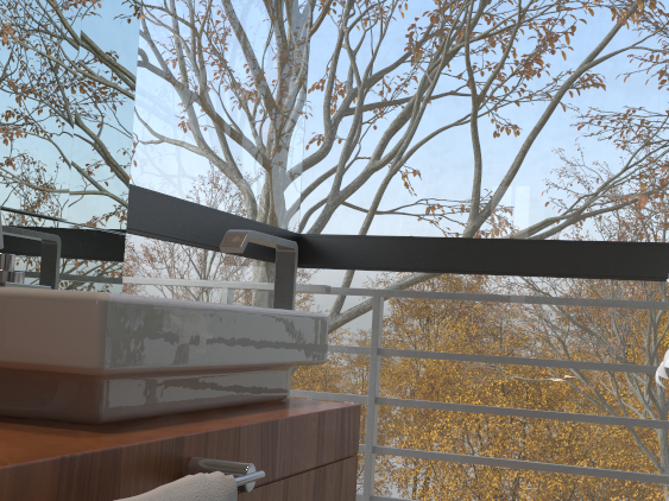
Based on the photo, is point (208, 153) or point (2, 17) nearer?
point (2, 17)

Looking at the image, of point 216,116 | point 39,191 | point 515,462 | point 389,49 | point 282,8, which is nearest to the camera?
point 39,191

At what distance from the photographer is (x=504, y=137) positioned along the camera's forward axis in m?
4.97

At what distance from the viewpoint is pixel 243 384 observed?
5.12 feet

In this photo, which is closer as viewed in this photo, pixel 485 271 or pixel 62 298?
pixel 62 298

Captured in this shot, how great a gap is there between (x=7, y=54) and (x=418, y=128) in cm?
374

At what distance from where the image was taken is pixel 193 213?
2238 mm

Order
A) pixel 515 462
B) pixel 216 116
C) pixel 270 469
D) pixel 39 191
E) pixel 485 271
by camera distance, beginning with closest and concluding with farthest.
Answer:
1. pixel 270 469
2. pixel 39 191
3. pixel 485 271
4. pixel 515 462
5. pixel 216 116

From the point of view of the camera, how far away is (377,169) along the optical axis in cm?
1683

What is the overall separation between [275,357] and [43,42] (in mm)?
613

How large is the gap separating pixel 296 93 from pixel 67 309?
1227cm

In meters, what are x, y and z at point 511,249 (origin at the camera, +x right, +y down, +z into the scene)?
(0.44, 0.00, 2.69)

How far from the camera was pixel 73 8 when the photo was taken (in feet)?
5.59

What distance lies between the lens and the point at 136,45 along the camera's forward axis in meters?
1.94

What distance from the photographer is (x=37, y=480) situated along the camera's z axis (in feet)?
2.85

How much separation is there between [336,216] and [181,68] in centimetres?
1135

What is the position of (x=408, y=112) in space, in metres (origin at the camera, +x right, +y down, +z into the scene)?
(1.16, -2.19, 16.85)

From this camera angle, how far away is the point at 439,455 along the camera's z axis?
6921 millimetres

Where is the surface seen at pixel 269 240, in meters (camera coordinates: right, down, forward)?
(-0.12, -0.02, 1.85)

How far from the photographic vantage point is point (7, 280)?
116 cm

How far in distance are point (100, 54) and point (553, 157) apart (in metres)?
3.34

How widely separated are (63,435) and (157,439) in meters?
0.10

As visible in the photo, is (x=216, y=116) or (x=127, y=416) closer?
(x=127, y=416)
